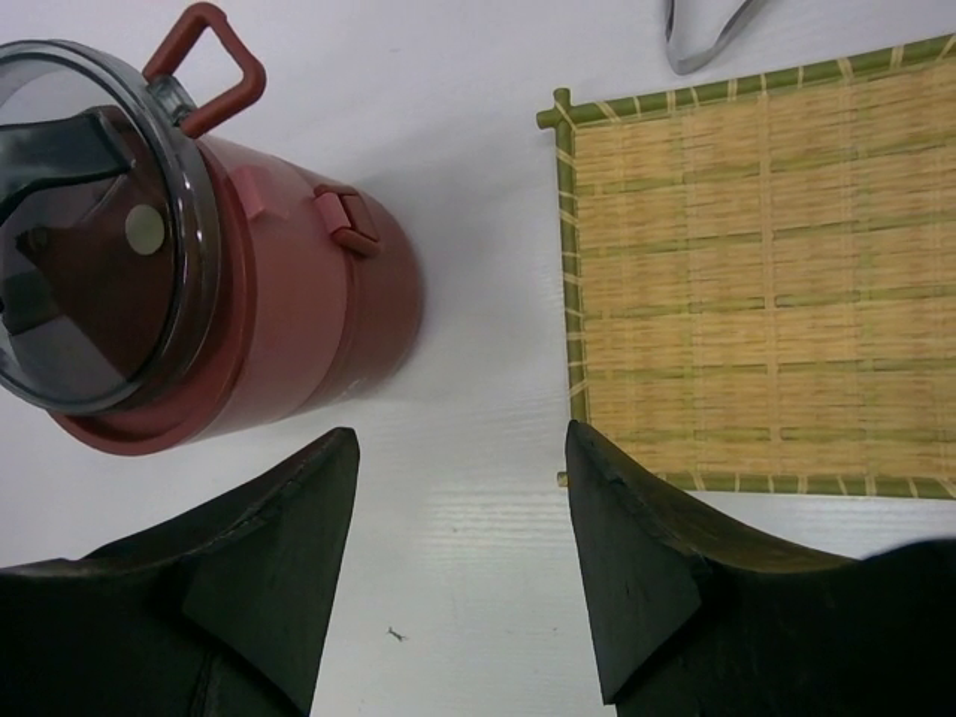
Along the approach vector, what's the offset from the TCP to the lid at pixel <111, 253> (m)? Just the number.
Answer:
0.105
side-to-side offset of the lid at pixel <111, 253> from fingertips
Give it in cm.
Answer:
left: 14.4
